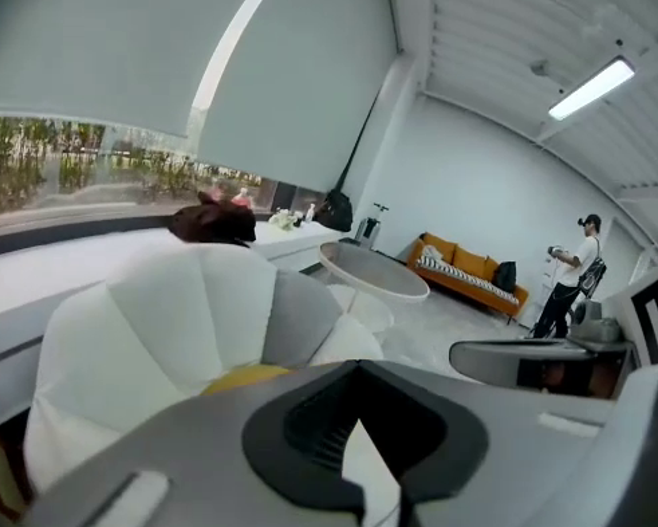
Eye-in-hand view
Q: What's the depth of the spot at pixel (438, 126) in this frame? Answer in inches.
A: 95.8 in
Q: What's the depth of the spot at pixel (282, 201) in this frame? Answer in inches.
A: 56.0 in
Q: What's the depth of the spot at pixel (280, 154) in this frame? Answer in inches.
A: 42.4 in
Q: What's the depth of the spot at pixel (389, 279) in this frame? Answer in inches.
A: 46.9 in
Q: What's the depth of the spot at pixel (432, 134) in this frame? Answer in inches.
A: 98.4 in
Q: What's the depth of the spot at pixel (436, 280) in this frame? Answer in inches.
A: 93.3 in
